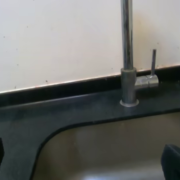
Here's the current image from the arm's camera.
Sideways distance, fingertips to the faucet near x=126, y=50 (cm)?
9.6 centimeters to the right
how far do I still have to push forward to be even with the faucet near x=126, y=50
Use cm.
around 31.1 centimeters
